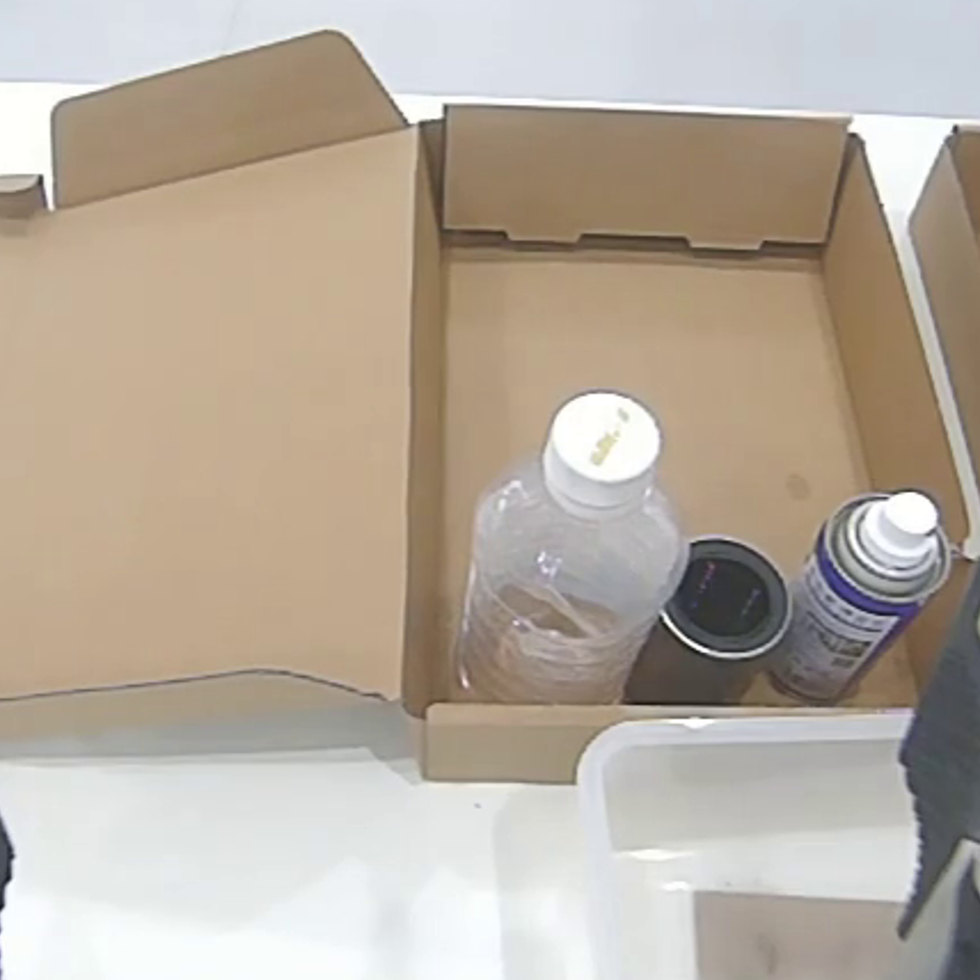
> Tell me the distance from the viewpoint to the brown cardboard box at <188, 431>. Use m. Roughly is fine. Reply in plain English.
Seen from the camera, the brown cardboard box at <188, 431> lies at a depth of 0.47m.
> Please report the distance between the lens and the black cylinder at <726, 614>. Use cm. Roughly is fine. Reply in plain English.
Measured from the camera, the black cylinder at <726, 614> is 41cm away.
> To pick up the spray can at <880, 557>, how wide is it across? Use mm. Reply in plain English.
A grasp on the spray can at <880, 557> requires a jaw opening of about 41mm.
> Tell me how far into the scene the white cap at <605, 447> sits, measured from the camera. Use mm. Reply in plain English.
Seen from the camera, the white cap at <605, 447> lies at a depth of 297mm.
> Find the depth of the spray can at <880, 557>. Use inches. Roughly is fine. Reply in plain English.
From the lens, the spray can at <880, 557> is about 15in away.
